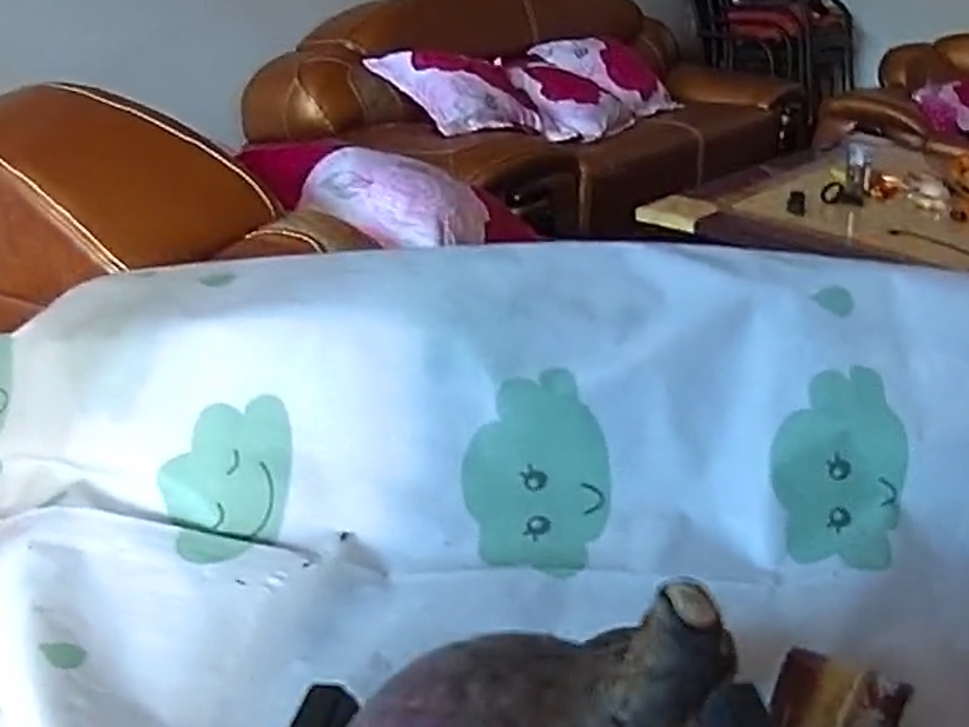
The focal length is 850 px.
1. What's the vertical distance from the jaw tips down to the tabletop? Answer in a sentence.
To bring its tips level with the tabletop, the hand must descend 2.1 in.
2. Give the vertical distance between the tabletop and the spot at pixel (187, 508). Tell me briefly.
The spot at pixel (187, 508) is 0.0 in above the tabletop.
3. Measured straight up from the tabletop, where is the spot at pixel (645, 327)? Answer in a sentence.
Relative to the tabletop, the height of the spot at pixel (645, 327) is 1.7 in.
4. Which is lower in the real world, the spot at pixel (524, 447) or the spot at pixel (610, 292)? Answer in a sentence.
Of the spot at pixel (524, 447) and the spot at pixel (610, 292), the spot at pixel (524, 447) is lower.
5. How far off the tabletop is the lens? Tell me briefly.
The lens's height over the tabletop is 6.3 in.
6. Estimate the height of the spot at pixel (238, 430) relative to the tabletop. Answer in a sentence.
Relative to the tabletop, the height of the spot at pixel (238, 430) is 0.7 in.
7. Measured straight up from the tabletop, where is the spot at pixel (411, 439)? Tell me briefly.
The spot at pixel (411, 439) is 0.7 in above the tabletop.
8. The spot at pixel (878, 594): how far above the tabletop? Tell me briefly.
The spot at pixel (878, 594) is 0.0 in above the tabletop.
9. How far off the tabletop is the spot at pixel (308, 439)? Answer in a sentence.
Measured up from the tabletop, the spot at pixel (308, 439) is at 0.6 in.
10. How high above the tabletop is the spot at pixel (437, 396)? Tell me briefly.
The spot at pixel (437, 396) is 1.1 in above the tabletop.
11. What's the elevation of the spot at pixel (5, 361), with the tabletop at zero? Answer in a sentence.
Measured up from the tabletop, the spot at pixel (5, 361) is at 1.4 in.
